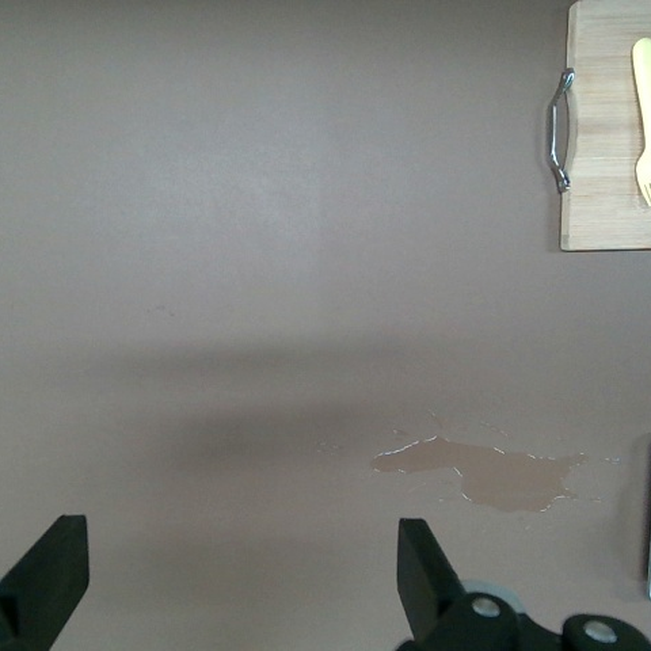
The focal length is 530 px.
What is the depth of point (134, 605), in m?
0.585
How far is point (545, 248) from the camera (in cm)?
54.4
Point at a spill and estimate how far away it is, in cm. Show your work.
Position in the image: (501, 480)
Opposite edges: (373, 461), (563, 485)
Size in the image = √((563 - 373)² + (485 - 461)²) = 192 px
Actual size ≈ 21.7 cm
Distance from the camera = focal length · actual size / size in the image = 530 · 21.7 / 192 = 59.9 cm
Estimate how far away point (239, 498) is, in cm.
57.2
